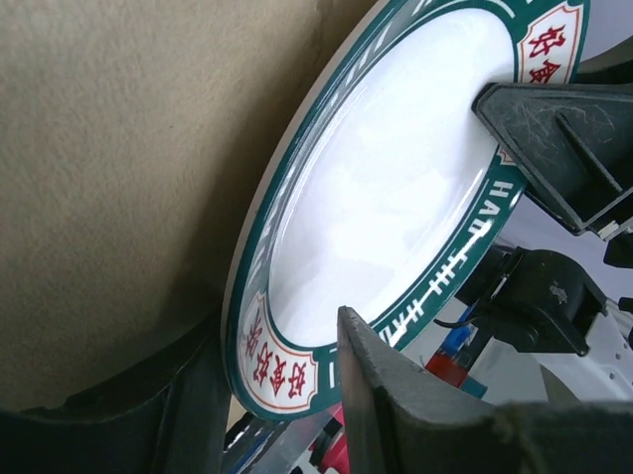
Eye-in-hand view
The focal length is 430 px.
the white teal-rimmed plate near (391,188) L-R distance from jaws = right: 0.040 m
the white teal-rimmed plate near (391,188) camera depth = 0.170 m
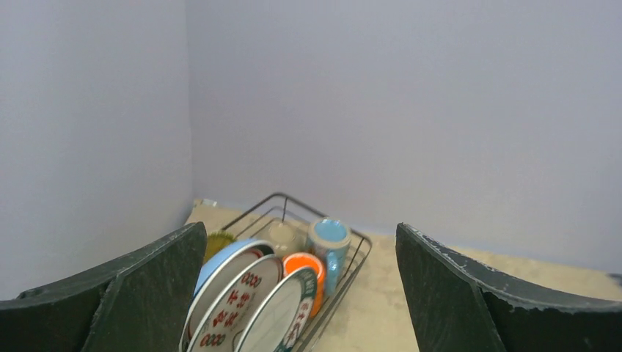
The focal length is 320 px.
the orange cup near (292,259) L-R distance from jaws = left: 0.034 m
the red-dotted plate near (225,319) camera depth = 0.443 m
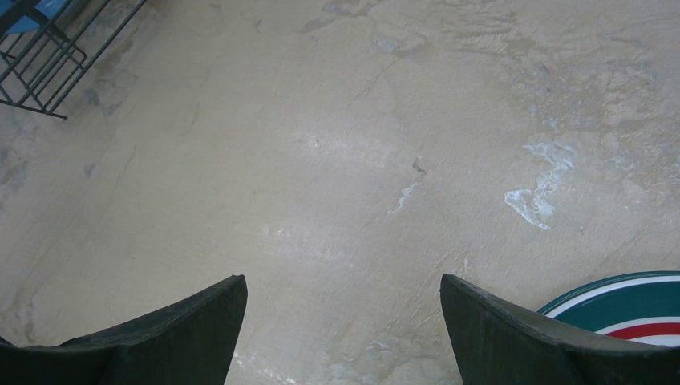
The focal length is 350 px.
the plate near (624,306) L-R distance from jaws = right: 0.142 m
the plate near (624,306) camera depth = 0.172 m
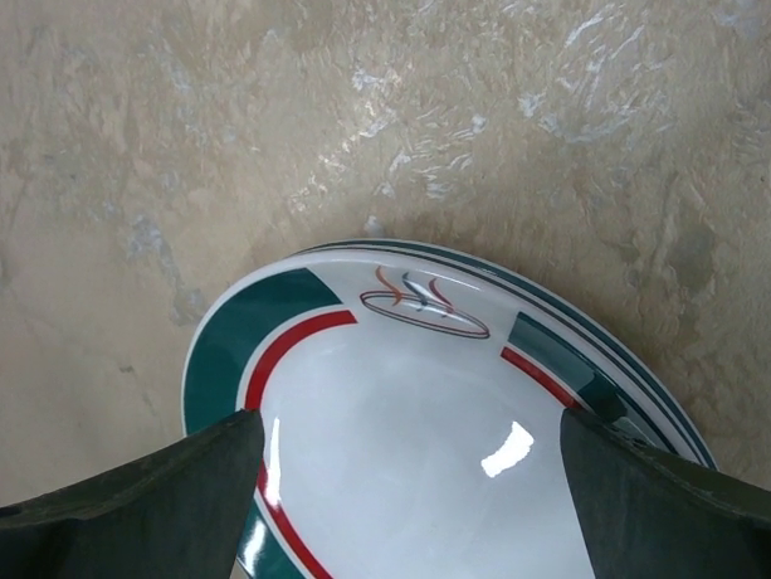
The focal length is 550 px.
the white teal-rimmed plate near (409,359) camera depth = 0.175 m
